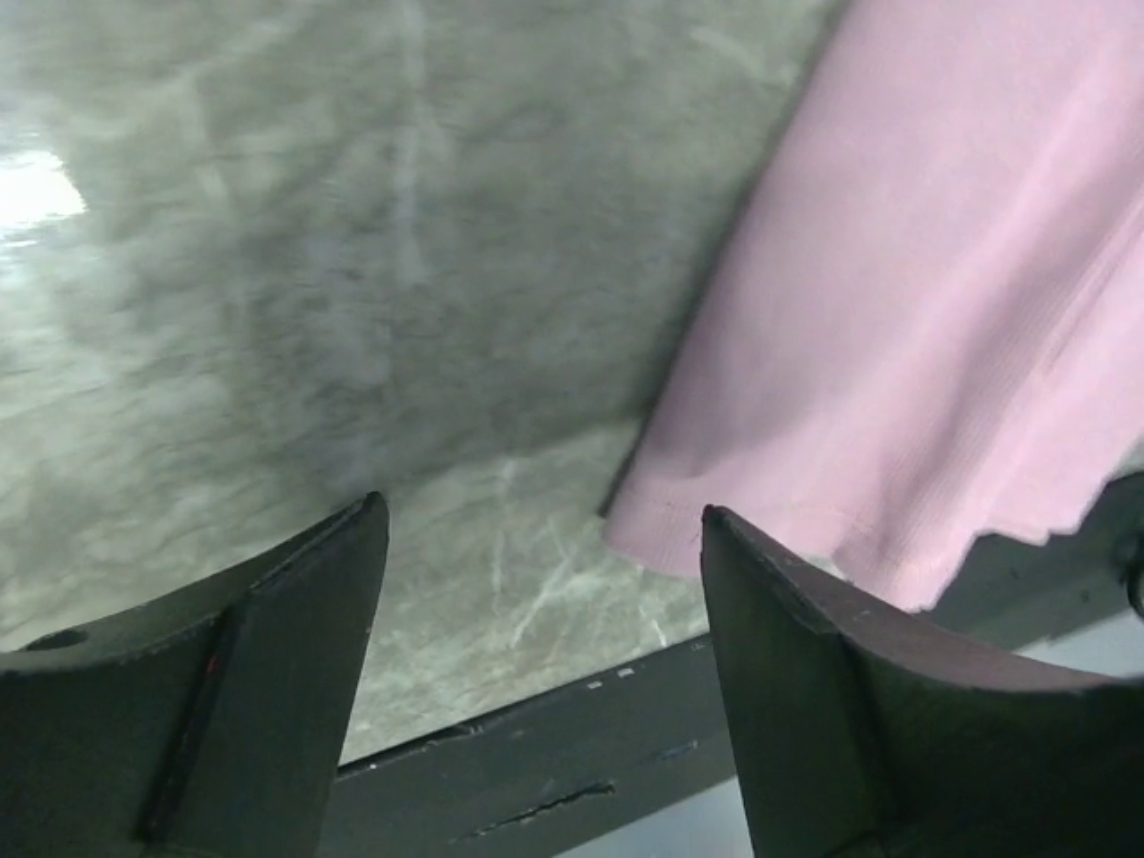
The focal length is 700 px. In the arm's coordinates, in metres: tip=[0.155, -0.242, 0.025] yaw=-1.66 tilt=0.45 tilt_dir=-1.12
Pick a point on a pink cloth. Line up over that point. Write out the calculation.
Pink cloth: at (907, 376)
Going straight down, the gripper lands at: (516, 468)
Offset right in the picture ≈ 0.102 m
Offset up in the picture ≈ 0.008 m
Picture right, in the arm's axes = (cos(yaw), sin(yaw)) = (cos(-1.66), sin(-1.66)) = (-0.089, -0.996)
Picture up, in the arm's axes = (-sin(yaw), cos(yaw)) = (0.996, -0.089)
Move = offset right · picture right + offset up · picture up = 0.102 · (-0.089, -0.996) + 0.008 · (0.996, -0.089) = (-0.001, -0.102) m
Goal = tip + move = (0.155, -0.242) + (-0.001, -0.102) = (0.154, -0.344) m
Length of the move = √((-0.001)² + (-0.102)²) = 0.102 m
Lined up already (within 0.02 m)? 0.102 ≥ 0.02, so no
